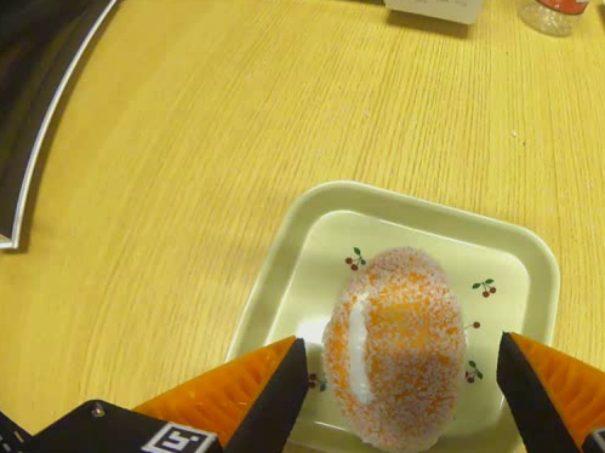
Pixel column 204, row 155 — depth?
240 mm
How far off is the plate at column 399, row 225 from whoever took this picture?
207 mm
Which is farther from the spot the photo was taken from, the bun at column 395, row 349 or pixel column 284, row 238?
pixel column 284, row 238
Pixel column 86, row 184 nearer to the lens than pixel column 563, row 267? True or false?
false
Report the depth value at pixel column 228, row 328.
196 mm
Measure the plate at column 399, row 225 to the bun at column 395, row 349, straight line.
94 mm
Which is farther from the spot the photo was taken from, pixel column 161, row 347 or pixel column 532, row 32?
pixel column 532, row 32
